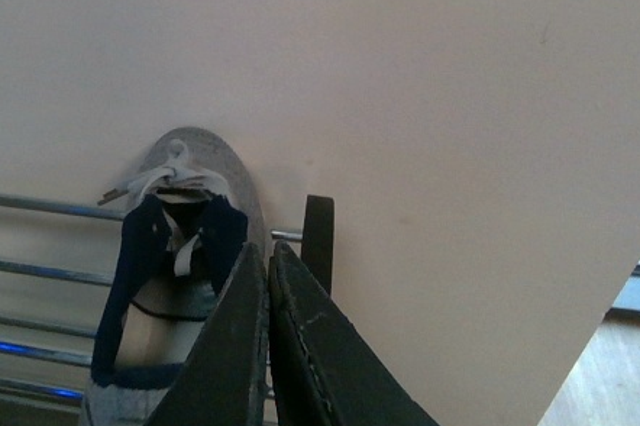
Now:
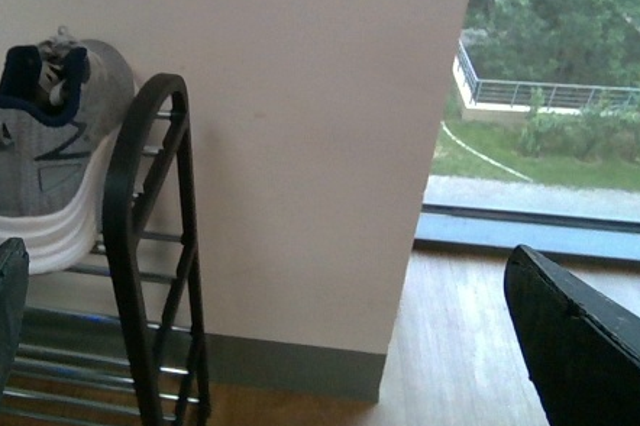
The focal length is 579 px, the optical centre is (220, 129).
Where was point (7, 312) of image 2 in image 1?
on the gripper
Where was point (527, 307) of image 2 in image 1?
on the gripper
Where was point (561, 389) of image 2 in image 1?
on the gripper
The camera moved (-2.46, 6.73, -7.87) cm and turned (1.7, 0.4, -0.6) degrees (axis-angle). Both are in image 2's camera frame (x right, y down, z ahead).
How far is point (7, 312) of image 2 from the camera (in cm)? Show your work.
In image 1: it moves with the camera, so can't triangulate
Depth by eye ≈ 9.0 cm
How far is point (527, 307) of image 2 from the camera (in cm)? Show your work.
In image 1: it moves with the camera, so can't triangulate
Depth by eye ≈ 9.2 cm
